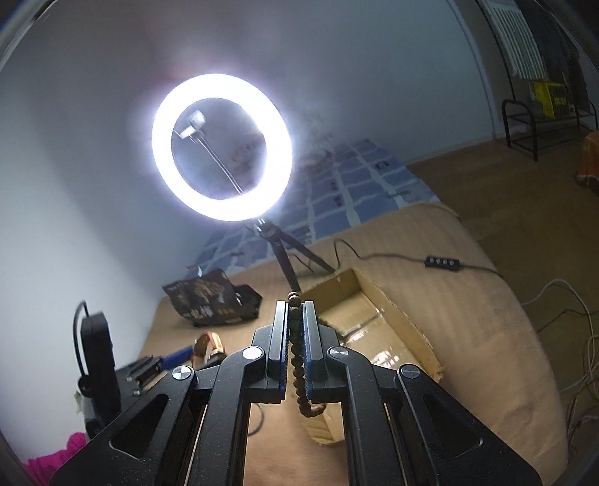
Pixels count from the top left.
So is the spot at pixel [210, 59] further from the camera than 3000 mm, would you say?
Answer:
no
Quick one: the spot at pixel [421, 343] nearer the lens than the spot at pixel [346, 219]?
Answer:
yes
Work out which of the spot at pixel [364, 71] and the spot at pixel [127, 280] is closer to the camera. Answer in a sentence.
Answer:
Out of the spot at pixel [364, 71] and the spot at pixel [127, 280], closest to the camera is the spot at pixel [127, 280].
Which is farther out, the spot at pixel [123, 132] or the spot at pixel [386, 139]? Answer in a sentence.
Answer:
Of the spot at pixel [123, 132] and the spot at pixel [386, 139], the one with the larger depth is the spot at pixel [386, 139].
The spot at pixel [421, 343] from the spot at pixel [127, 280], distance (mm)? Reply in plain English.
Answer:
Straight-line distance, the spot at pixel [421, 343] to the spot at pixel [127, 280]: 863 mm.
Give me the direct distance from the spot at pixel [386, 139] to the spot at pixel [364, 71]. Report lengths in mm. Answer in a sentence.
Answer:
The actual distance between the spot at pixel [386, 139] and the spot at pixel [364, 71] is close to 513 mm.
